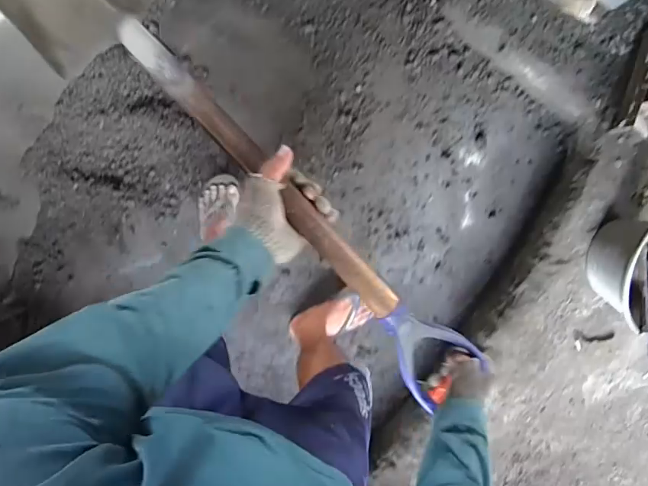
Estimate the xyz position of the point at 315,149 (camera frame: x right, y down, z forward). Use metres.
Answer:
(-0.020, -0.250, 1.240)

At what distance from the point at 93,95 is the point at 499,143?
1.119 meters

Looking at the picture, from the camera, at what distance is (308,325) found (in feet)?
3.892

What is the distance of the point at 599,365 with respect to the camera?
1109mm

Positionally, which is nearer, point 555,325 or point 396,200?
point 555,325

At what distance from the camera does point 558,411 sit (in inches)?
44.14

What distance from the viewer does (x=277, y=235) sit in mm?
551

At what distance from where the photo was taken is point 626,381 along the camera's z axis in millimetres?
1110

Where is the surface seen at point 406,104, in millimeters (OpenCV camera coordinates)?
(222, -364, 1199)

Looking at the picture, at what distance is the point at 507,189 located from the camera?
3.996ft

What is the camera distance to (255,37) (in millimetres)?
1180

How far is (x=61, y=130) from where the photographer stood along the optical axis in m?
1.128

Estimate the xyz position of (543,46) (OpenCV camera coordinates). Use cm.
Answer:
(58.3, -49.6, 105.3)

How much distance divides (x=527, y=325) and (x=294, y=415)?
2.182 feet

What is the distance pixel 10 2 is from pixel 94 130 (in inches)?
28.41

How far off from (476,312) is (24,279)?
4.527 feet

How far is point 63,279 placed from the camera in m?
1.335

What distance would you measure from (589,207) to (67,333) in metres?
1.131

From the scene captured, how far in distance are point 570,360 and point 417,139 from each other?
72.6cm
